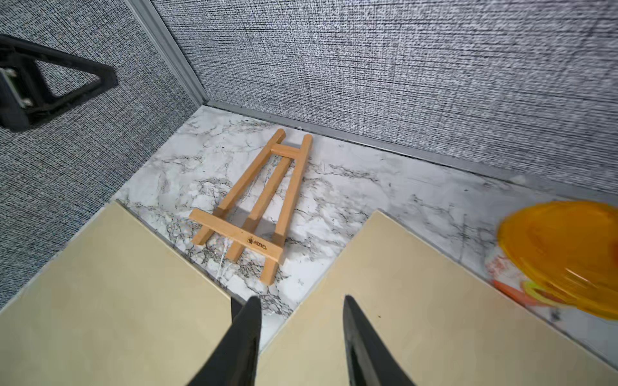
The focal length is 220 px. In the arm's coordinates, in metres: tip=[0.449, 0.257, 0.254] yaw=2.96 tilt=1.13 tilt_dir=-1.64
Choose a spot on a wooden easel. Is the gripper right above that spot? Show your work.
Wooden easel: pixel (213, 221)
Spot straight below the gripper: (343, 347)
Gap right in the picture ≈ -0.206 m
Gap up in the picture ≈ 0.168 m
Picture right, in the arm's axes = (cos(yaw), sin(yaw)) = (cos(2.96), sin(2.96)) = (-0.984, 0.181)
Picture up, in the arm's axes = (-sin(yaw), cos(yaw)) = (-0.181, -0.984)
Move = gap right * picture right + gap up * picture up = -0.206 * (-0.984, 0.181) + 0.168 * (-0.181, -0.984) = (0.172, -0.203) m
Goal = tip + move = (0.449, 0.257) + (0.172, -0.203) = (0.621, 0.054) m
Length of the move = sqrt(0.172^2 + (-0.203)^2) = 0.266 m
Lined up (within 0.02 m)? 0.266 >= 0.02, so no
